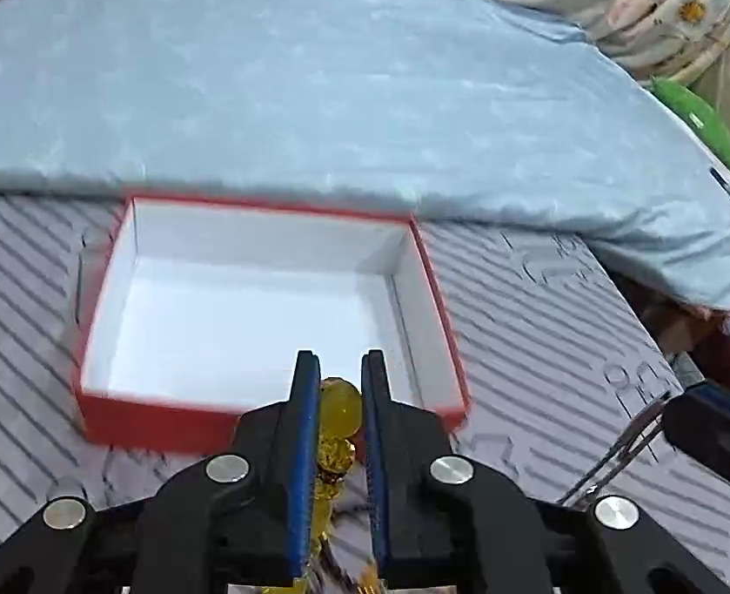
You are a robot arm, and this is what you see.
What depth would a depth sensor at the camera report for pixel column 123, row 340 (m)? No need to be exact.
Answer: 0.36 m
What depth would a depth sensor at the camera report for pixel column 162, row 266 (m)? No need to be exact.
Answer: 0.42 m
What depth would a depth sensor at the camera report for pixel column 120, row 428 (m)? No need to be exact.
Answer: 0.28 m
What depth would a depth sensor at the camera report for pixel column 27, row 199 (m)? No need to be exact.
Answer: 0.42 m
What depth would a depth sensor at the camera report for pixel column 699, row 252 (m)? No need to be exact.
Answer: 0.65 m
